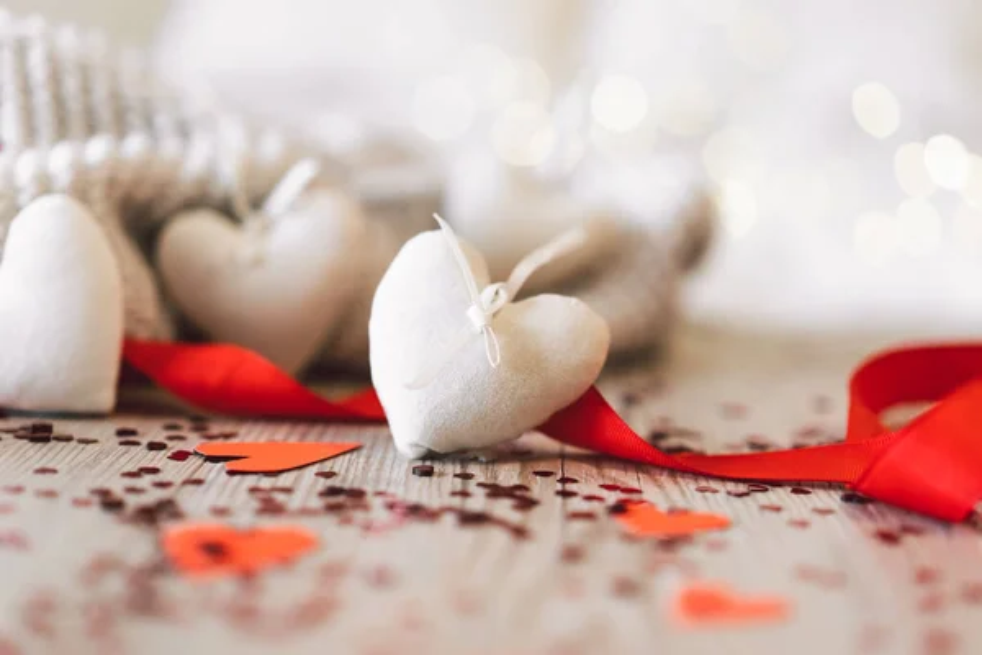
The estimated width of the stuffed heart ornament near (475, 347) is 65 mm.
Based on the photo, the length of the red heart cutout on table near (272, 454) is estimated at 45 mm.
